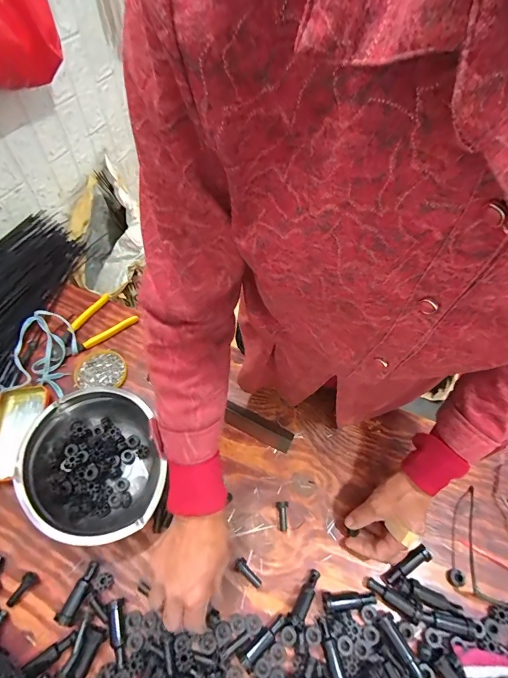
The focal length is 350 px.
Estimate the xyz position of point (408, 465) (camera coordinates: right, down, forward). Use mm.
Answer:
(191, 156, 433)

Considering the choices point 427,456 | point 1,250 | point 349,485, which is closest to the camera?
point 427,456

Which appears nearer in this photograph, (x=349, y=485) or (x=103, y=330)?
(x=349, y=485)

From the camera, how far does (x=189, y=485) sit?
403mm

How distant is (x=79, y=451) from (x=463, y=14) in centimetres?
59.4

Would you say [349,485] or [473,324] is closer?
[473,324]

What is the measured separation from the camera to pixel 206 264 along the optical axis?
27.5cm

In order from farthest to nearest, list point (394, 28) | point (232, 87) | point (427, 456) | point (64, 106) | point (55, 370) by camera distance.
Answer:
point (64, 106) > point (55, 370) > point (427, 456) > point (232, 87) > point (394, 28)

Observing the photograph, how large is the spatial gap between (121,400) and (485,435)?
500 mm

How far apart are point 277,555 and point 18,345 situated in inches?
22.12

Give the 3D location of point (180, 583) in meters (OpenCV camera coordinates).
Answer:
(-0.076, 0.254, 0.363)

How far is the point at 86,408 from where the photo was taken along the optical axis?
1.822 feet

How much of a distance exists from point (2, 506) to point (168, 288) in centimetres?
46.1

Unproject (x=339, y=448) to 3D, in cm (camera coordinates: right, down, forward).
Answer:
(13.7, 17.4, 55.9)

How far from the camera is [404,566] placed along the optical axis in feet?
1.52

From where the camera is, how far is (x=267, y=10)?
0.470 feet

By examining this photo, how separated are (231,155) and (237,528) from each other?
0.48 meters

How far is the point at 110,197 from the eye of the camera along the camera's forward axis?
1086 millimetres

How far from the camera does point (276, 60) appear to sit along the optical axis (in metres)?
0.15

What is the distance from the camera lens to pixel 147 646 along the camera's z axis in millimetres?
415

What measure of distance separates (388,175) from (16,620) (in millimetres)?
615

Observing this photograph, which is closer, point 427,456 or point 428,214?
point 428,214

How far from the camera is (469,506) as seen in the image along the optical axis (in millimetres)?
517
